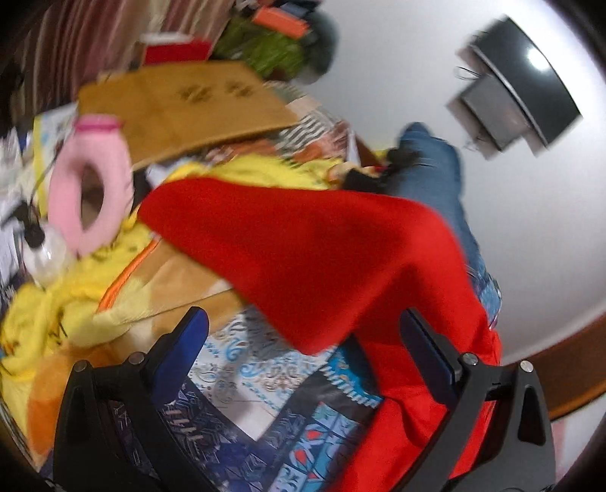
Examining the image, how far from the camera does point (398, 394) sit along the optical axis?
0.781 feet

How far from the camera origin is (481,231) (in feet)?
3.910

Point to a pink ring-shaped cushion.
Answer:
[90, 181]

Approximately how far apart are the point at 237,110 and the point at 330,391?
0.583m

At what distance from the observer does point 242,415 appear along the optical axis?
17.4 cm

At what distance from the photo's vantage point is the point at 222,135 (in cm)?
42.2

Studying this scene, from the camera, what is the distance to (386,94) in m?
1.096

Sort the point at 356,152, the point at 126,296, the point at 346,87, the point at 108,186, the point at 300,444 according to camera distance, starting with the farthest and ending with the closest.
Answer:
the point at 346,87 → the point at 356,152 → the point at 108,186 → the point at 300,444 → the point at 126,296

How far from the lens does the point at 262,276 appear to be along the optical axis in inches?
7.79

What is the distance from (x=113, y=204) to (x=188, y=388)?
236mm

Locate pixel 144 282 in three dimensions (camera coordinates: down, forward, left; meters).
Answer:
(0.032, 0.162, 0.135)

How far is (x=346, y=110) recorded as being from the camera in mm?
1271

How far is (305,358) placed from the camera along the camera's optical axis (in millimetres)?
239

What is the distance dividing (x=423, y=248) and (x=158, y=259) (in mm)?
225

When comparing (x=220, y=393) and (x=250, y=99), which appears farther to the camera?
(x=250, y=99)

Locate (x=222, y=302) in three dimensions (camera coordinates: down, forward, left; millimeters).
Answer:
(55, 205, 76)

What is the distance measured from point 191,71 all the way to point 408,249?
655 mm

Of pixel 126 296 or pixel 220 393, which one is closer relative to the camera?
pixel 126 296
